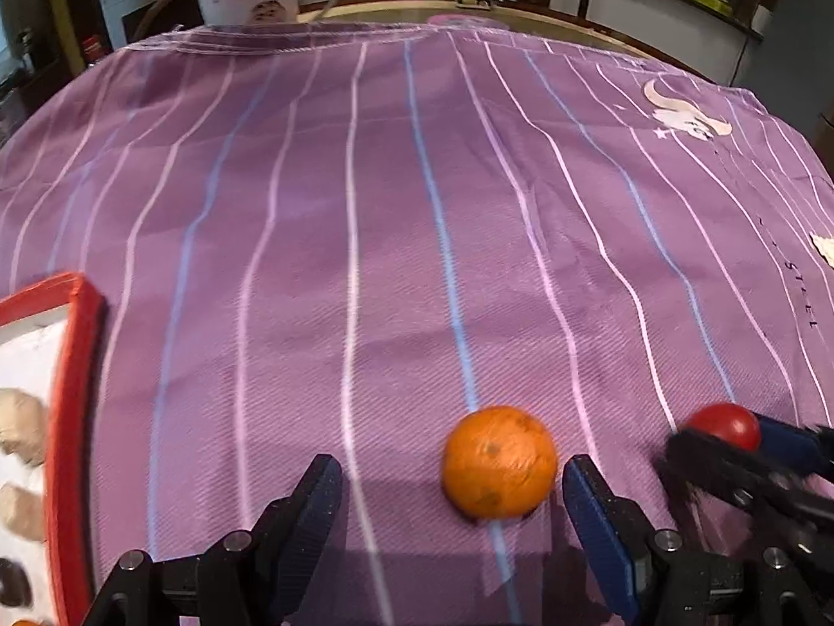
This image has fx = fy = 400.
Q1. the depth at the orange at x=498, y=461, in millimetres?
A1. roughly 110 millimetres

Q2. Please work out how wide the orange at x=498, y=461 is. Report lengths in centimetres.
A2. roughly 3.6 centimetres

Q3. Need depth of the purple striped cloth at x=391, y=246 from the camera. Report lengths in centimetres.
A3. roughly 17.1 centimetres

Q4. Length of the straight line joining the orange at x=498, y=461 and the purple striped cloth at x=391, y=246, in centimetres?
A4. roughly 10.8 centimetres

